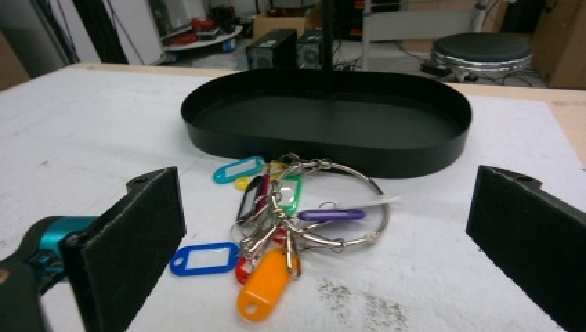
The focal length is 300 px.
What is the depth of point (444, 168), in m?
0.254
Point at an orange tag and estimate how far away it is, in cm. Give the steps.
Position in the image: (261, 292)
Endpoints: (251, 275), (279, 294)
Size in the image = √((279 − 251)² + (294 − 275)²) = 34 px
Real size ≈ 2.0 cm
Depth = focal length × real size / size in the image = 300 × 2.0 / 34 = 17.6 cm
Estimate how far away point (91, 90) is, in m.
0.481
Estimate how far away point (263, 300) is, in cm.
16.9
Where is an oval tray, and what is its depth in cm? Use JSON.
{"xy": [383, 122], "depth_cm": 32.0}
